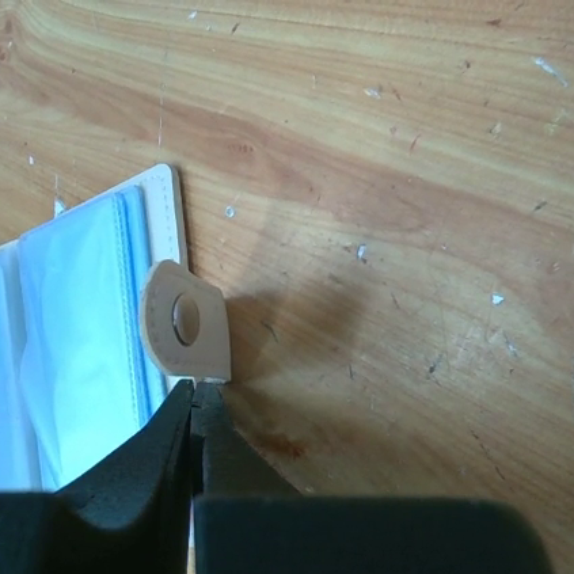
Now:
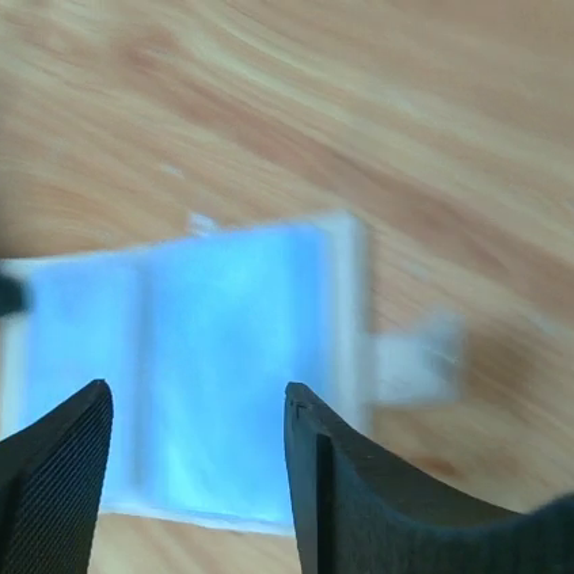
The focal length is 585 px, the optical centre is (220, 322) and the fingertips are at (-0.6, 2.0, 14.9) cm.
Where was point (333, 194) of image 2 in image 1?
[152, 146]
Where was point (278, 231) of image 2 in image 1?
[104, 197]
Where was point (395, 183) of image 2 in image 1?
[199, 114]
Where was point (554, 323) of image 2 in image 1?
[374, 244]
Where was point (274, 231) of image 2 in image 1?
[100, 198]
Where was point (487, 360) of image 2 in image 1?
[315, 308]
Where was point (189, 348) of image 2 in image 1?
[50, 335]
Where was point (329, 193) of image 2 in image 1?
[149, 145]
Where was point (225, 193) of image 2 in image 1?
[71, 171]
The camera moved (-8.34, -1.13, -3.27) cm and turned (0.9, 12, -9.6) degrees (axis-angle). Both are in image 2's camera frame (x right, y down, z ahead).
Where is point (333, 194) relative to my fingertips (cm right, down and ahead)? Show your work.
Same point in image 1: (152, 146)
Lens distortion: small
Without the rotation = (152, 146) rotated by (-0.9, -12, 9.6) degrees = (56, 129)
Shift in x = 56 - 333 = -277 px
Pixels from centre = 56 - 220 = -164 px
Depth = (focal length × move right - pixels from centre × move ahead) / shift = (585 × (-8.34) - (-164) × (-3.27)) / (-277) = (-4878.9 - 536.28) / (-277) = -5415.18 / (-277) = 19.5 cm
Right of the camera = (x - centre x) × depth / focal length = (333 - 220) × 19.5 / 585 = 3.8 cm
Down from the camera = (y - centre y) × depth / focal length = (194 - 322) × 19.5 / 585 = -4.3 cm
Offset = (right, down, depth) - fingertips = (3.8, -4.3, 19.5) - (-0.6, 2.0, 14.9) = (4.4, -6.3, 4.6) cm
Between the fingers? no
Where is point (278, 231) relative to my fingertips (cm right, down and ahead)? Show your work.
Same point in image 1: (104, 197)
Lens distortion: small
Without the rotation = (104, 197) rotated by (-0.9, -12, 9.6) degrees = (-6, 170)
Shift in x = -6 - 278 = -284 px
Pixels from centre = -6 - 220 = -226 px
Depth = (focal length × move right - pixels from centre × move ahead) / shift = (585 × (-8.34) - (-226) × (-3.27)) / (-284) = (-4878.9 - 739.02) / (-284) = -5617.92 / (-284) = 19.8 cm
Right of the camera = (x - centre x) × depth / focal length = (278 - 220) × 19.8 / 585 = 2.0 cm
Down from the camera = (y - centre y) × depth / focal length = (231 - 322) × 19.8 / 585 = -3.1 cm
Offset = (right, down, depth) - fingertips = (2.0, -3.1, 19.8) - (-0.6, 2.0, 14.9) = (2.6, -5.1, 4.9) cm
Between the fingers? no
